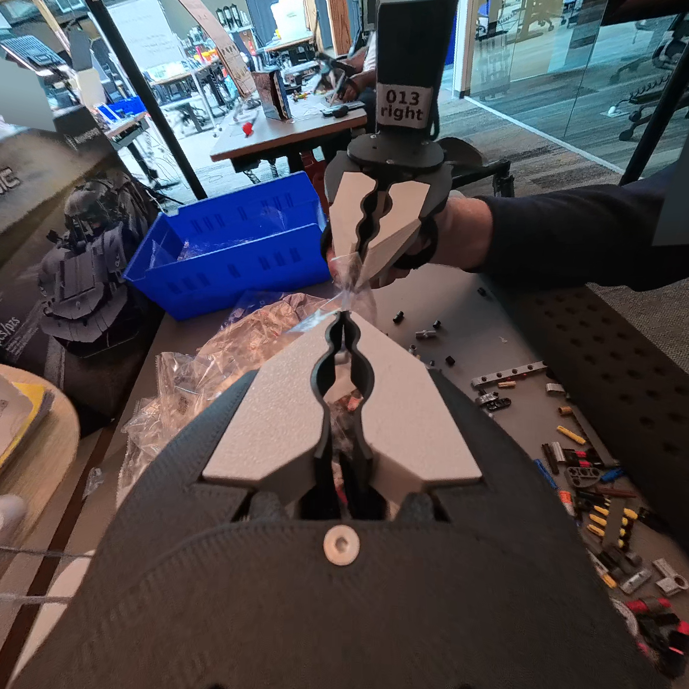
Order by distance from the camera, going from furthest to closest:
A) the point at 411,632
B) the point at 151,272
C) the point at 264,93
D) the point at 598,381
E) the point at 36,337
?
1. the point at 264,93
2. the point at 151,272
3. the point at 36,337
4. the point at 598,381
5. the point at 411,632

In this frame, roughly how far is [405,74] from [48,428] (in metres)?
0.305

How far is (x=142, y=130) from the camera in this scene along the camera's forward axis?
278.5 centimetres

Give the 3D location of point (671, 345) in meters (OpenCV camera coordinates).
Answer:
(1.170, 0.002, 1.035)

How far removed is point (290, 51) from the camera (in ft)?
14.993

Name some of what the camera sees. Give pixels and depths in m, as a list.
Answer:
- blue bin (231, 261): 0.406 m
- grey table (466, 335): 0.348 m
- black perforated mat (615, 354): 0.275 m

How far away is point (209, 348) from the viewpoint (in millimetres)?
366

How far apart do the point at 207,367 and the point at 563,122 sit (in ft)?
11.433

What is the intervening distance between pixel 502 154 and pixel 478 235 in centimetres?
264.1

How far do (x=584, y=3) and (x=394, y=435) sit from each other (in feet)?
17.446

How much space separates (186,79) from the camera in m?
4.440

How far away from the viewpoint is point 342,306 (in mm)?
153

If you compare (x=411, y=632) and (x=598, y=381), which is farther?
(x=598, y=381)

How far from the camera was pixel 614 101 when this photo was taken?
2.476 metres

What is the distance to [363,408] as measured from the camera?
0.081 m

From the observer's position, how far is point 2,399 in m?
0.137

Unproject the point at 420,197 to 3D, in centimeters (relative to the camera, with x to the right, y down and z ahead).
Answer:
(5.0, -9.7, 19.0)

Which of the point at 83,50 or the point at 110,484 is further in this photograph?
the point at 83,50
